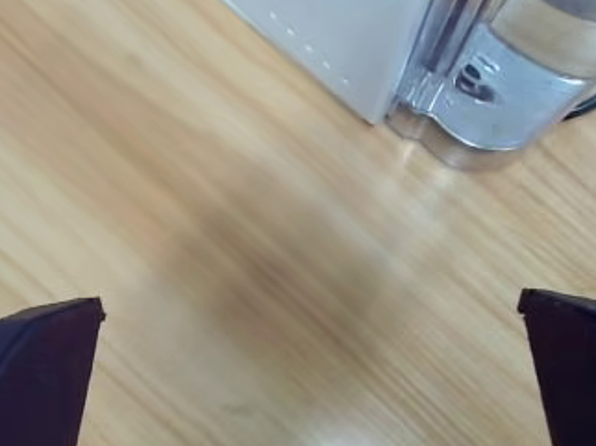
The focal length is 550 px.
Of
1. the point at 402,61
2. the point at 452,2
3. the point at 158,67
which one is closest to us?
the point at 452,2

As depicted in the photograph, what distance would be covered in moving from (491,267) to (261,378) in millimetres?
127

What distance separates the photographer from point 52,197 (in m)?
0.278

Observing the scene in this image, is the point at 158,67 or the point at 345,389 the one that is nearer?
the point at 345,389

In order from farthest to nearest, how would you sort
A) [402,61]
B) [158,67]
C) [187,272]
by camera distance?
[158,67] → [187,272] → [402,61]

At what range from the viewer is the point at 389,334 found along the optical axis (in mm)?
264

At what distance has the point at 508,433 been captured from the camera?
251 mm

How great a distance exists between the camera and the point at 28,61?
0.300 metres

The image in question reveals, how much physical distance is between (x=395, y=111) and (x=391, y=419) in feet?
0.500

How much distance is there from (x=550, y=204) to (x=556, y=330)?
0.663 feet

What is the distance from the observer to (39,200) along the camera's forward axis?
0.910 ft

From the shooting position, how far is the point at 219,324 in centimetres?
26.2

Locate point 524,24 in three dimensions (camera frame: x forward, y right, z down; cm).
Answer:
(19.5, 7.5, -6.4)

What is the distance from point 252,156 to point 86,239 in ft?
0.302

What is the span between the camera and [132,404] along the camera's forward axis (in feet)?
0.815

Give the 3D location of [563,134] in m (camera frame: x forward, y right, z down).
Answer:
(0.299, 0.138, -0.045)

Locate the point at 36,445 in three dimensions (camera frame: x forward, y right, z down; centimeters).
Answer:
(8.4, -4.2, 3.5)

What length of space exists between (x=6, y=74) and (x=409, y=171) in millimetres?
210

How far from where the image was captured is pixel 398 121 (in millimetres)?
293

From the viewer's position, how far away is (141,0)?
12.31 inches

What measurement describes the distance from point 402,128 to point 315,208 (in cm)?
6.1

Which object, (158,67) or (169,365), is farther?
(158,67)

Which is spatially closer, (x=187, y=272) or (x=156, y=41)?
(x=187, y=272)
